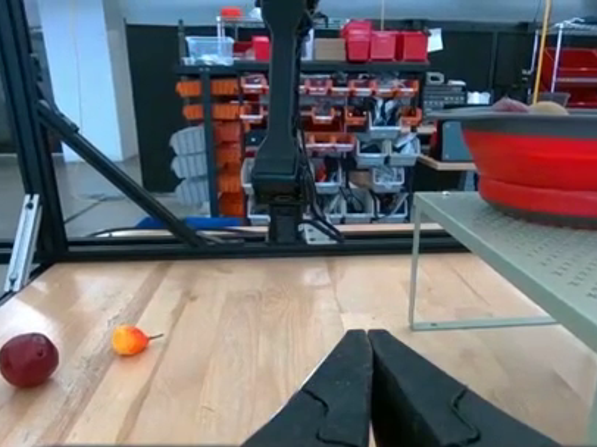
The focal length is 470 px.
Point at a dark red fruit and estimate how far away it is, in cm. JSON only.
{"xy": [30, 352], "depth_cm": 41.0}
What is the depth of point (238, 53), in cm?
292.4
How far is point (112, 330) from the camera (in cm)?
52.9
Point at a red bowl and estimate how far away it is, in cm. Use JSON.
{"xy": [578, 169], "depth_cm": 32.4}
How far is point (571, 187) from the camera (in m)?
0.337
